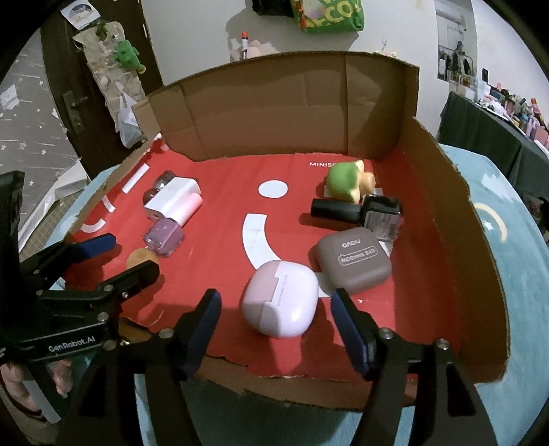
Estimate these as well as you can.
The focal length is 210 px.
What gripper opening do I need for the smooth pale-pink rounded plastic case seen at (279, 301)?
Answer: 1.9 in
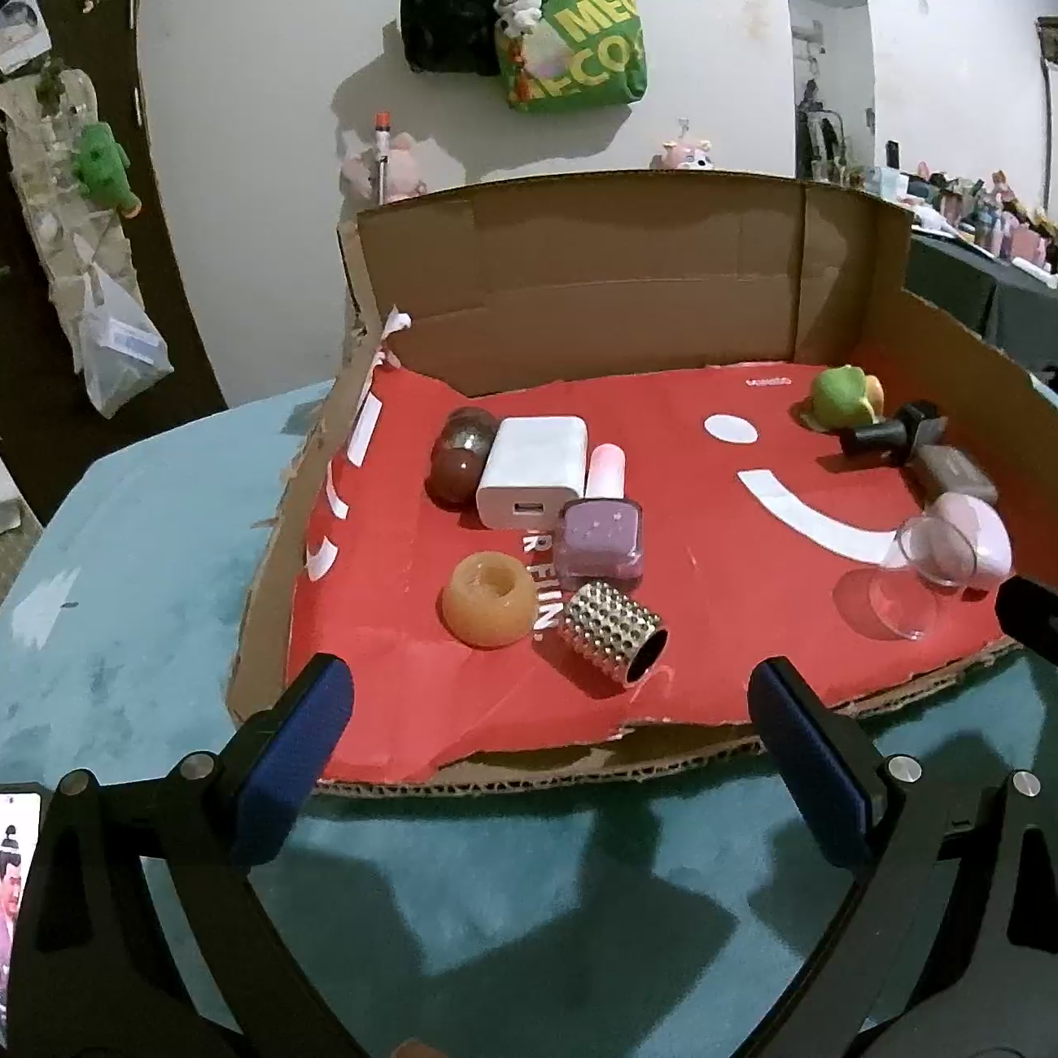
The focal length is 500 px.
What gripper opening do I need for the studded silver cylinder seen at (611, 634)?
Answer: 1.0 in
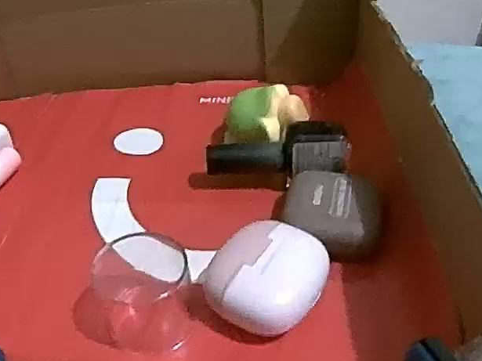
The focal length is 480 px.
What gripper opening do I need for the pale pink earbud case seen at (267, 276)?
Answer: 1.8 in
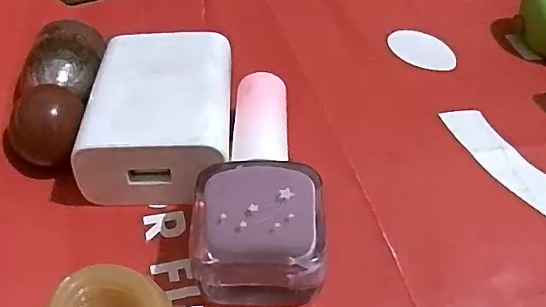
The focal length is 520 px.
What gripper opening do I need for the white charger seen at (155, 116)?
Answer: 1.7 in
